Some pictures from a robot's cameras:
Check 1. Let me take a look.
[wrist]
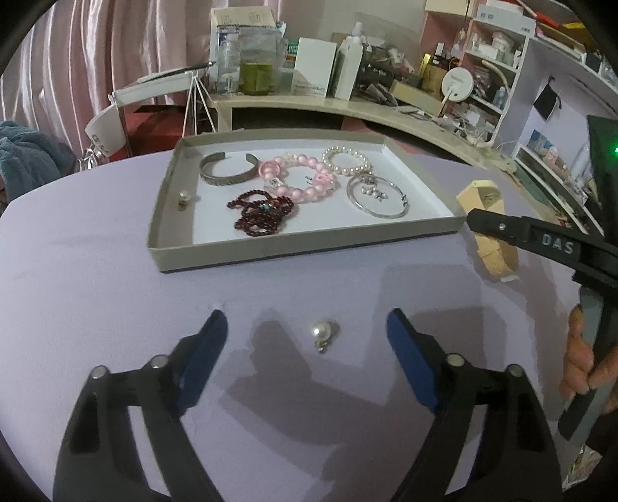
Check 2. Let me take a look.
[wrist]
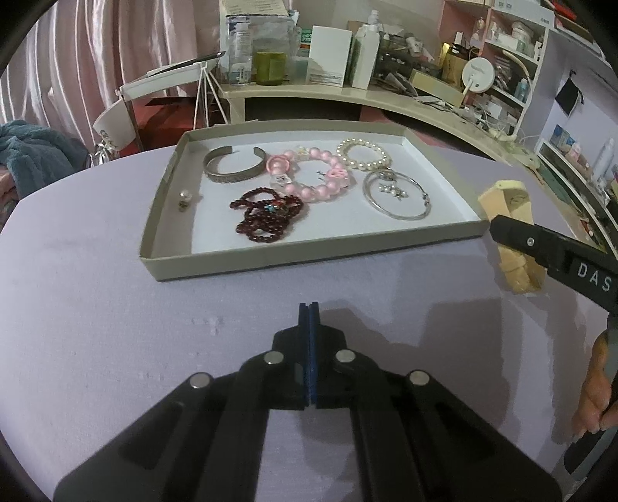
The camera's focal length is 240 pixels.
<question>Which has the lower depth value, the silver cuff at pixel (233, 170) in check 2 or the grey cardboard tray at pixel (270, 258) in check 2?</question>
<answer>the grey cardboard tray</answer>
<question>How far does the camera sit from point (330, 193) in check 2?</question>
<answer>20.2 centimetres</answer>
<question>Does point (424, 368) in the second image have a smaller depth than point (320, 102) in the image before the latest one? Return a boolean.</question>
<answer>true</answer>
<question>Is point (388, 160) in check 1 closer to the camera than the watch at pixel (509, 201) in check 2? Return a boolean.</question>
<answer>false</answer>
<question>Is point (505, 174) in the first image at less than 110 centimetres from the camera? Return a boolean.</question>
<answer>true</answer>
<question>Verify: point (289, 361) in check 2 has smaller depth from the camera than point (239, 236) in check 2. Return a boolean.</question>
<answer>true</answer>
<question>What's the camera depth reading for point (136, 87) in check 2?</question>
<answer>32.2 centimetres</answer>
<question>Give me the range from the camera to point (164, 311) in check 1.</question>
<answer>13.3 centimetres</answer>
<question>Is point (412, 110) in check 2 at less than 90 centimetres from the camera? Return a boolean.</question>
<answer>true</answer>
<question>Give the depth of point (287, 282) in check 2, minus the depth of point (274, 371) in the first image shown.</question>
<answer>3.0 centimetres</answer>
